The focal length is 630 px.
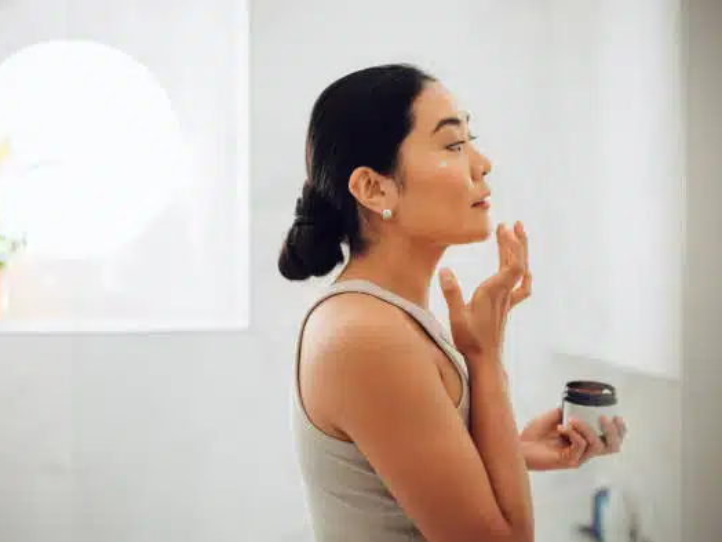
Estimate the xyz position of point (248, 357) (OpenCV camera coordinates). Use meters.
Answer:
(-0.26, 0.20, 1.42)

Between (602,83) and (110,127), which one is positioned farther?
(110,127)

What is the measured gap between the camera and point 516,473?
0.66 meters

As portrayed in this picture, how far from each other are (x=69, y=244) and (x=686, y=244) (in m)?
1.45

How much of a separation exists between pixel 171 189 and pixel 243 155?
12.3 inches

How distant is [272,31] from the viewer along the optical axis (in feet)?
4.58

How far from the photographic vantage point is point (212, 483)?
56.2 inches

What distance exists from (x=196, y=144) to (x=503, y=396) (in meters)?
1.25

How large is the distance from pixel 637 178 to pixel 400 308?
2.33ft

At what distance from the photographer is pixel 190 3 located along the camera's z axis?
5.46ft

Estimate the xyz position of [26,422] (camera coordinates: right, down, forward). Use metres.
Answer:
(-0.75, 0.34, 1.39)

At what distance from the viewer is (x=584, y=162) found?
140 cm

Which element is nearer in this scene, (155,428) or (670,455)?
(670,455)

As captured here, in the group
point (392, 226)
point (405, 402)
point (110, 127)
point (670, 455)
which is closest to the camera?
point (405, 402)

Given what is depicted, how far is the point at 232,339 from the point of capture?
4.65 ft

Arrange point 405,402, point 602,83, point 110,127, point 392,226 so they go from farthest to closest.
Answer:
1. point 110,127
2. point 602,83
3. point 392,226
4. point 405,402

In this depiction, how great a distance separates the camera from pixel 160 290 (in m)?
1.67

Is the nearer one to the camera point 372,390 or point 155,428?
point 372,390

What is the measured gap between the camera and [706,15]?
3.18ft

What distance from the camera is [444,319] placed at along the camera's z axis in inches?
58.0

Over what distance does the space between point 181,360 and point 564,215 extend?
949mm

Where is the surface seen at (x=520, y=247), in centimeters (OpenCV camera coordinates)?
(18, -3, 72)

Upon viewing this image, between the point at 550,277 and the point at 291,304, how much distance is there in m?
0.63
